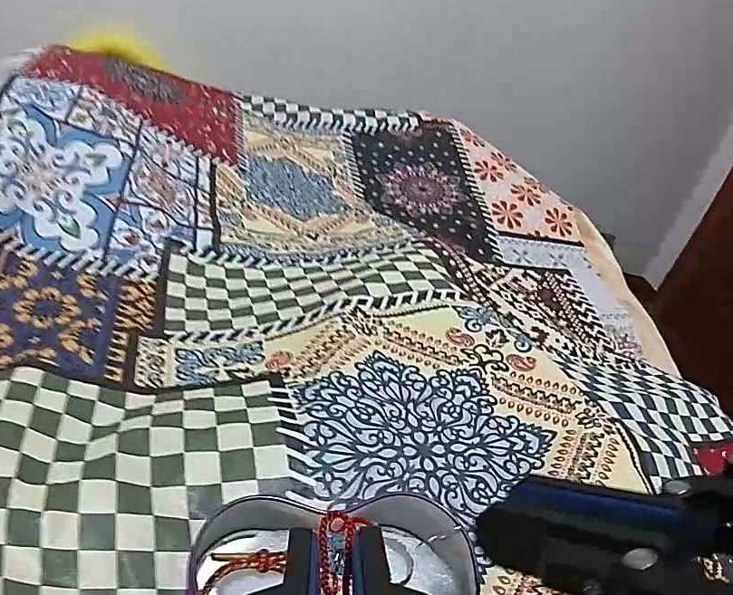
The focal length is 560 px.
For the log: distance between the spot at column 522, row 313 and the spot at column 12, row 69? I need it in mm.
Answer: roughly 514 millimeters
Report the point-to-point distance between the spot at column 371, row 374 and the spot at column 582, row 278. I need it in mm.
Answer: roughly 415 millimeters
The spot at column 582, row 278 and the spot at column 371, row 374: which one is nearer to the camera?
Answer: the spot at column 371, row 374
